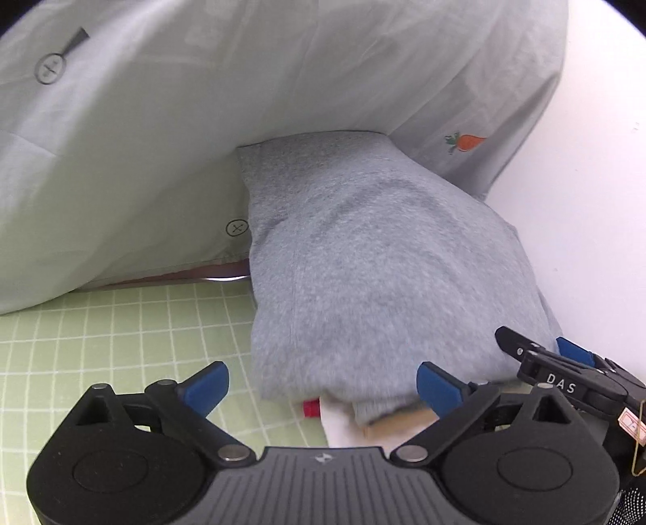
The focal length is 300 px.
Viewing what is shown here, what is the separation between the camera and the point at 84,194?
0.20 meters

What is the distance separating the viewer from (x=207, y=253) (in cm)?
33.2

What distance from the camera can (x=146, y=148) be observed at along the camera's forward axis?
0.20 meters

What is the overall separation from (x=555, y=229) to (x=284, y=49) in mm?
356

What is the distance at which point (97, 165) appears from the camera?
0.18 metres

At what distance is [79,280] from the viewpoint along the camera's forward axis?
0.27 metres

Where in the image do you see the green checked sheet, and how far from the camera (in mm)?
(121, 343), 325 mm

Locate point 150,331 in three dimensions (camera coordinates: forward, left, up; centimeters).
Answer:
(35.7, 23.3, -5.2)

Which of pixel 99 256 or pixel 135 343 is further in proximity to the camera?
pixel 135 343

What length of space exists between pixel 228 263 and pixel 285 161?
6.71 inches

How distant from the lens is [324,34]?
16.9cm

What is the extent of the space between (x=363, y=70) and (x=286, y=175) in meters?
0.12

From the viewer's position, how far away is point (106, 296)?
355 millimetres

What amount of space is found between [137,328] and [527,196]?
0.55 m

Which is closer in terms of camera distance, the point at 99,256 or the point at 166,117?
the point at 166,117

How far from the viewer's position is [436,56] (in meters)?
0.20

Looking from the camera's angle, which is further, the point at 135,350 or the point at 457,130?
the point at 135,350

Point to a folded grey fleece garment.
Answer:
(372,259)

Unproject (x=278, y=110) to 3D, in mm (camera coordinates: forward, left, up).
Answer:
(214, 37, 151)
